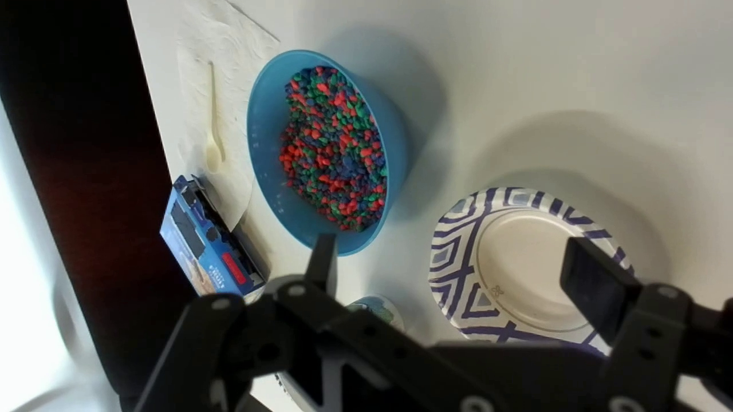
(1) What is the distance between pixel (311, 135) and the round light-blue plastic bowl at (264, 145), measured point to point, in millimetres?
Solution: 57
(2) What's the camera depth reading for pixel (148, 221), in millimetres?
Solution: 1212
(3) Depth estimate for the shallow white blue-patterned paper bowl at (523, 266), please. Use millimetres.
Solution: 328
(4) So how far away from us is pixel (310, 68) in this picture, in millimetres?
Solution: 355
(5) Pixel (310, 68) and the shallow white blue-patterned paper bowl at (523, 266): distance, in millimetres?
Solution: 237
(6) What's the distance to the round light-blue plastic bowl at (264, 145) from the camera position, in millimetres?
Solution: 413
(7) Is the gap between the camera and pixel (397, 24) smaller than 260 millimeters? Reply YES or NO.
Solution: NO
